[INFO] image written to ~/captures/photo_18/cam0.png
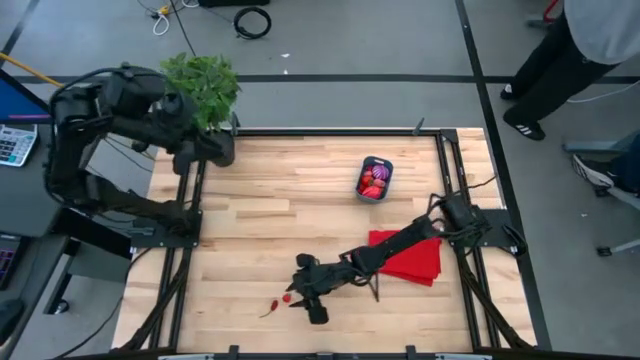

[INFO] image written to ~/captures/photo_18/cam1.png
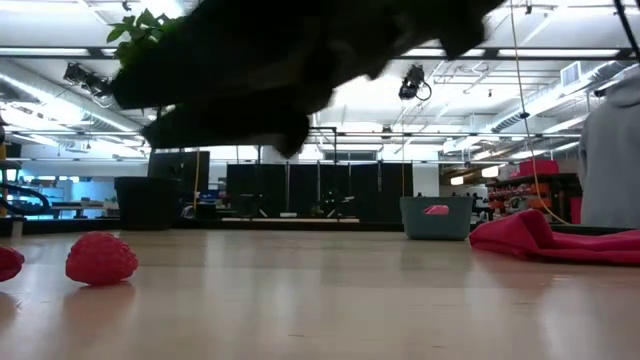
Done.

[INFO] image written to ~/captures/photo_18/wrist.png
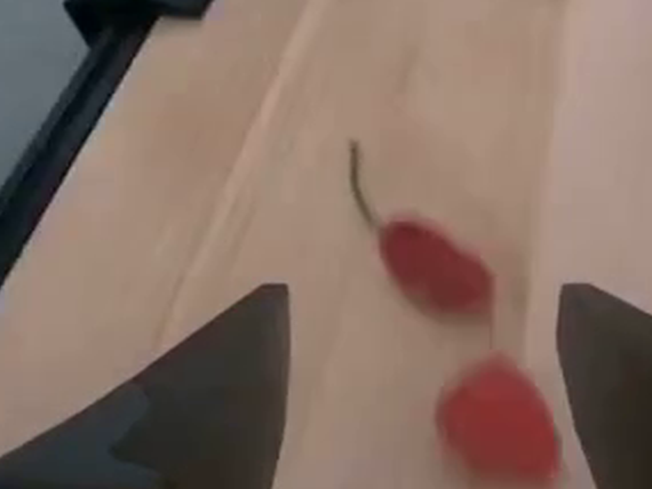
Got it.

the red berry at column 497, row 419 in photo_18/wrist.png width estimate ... 3 centimetres
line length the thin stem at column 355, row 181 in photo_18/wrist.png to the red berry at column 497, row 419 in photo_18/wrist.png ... 8 centimetres
